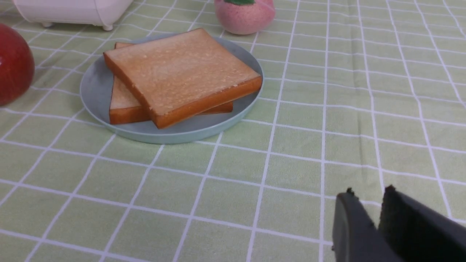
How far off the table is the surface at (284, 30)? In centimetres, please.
0.0
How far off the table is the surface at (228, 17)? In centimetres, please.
3.3
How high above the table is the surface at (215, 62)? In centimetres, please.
3.6
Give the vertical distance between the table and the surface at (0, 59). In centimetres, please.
5.4
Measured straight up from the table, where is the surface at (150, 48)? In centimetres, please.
3.9
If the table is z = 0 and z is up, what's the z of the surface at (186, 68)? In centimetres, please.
3.6
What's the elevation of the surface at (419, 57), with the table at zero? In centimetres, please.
0.0
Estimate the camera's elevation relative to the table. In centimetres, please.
21.5
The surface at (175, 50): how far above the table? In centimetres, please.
3.7
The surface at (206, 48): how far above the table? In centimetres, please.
3.7
